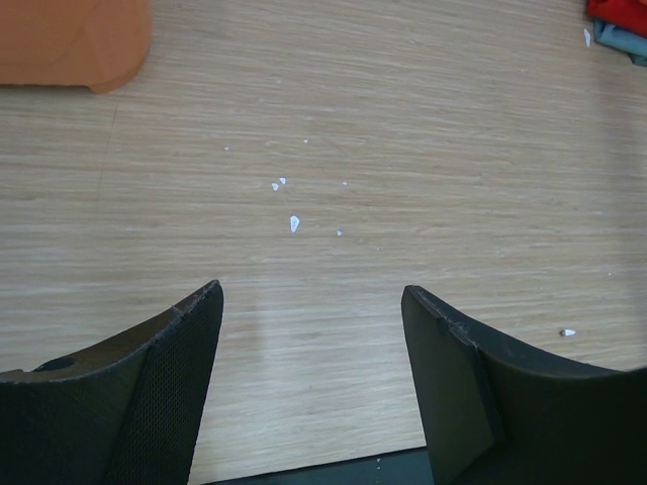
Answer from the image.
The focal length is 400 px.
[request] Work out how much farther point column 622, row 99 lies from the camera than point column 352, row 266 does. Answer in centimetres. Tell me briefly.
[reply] Estimated 16.8 cm.
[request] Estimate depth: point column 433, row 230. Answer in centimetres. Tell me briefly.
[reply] 43.4 cm or so.
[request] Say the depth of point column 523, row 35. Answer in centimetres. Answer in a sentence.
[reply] I'd estimate 53.7 cm.
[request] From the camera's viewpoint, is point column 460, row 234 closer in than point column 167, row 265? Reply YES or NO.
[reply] NO
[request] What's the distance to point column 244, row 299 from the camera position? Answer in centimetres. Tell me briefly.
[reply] Depth: 36.4 cm.
